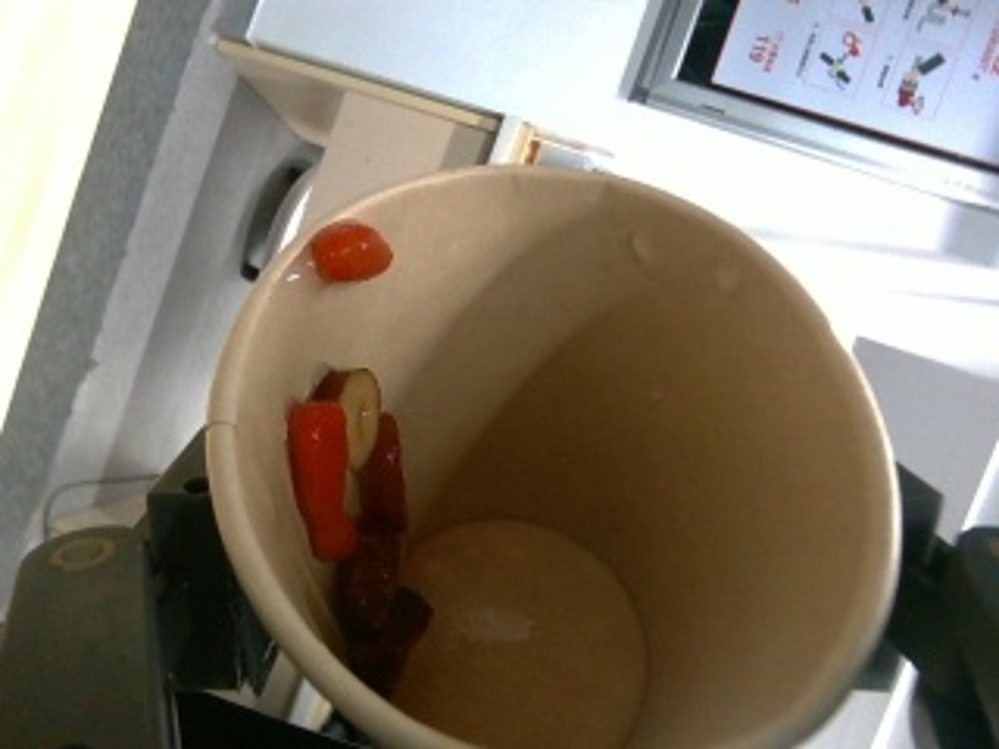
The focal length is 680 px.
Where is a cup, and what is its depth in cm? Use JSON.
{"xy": [654, 566], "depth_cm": 13.3}
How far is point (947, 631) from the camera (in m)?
0.066
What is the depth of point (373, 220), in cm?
9.2
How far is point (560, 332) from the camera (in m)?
0.121
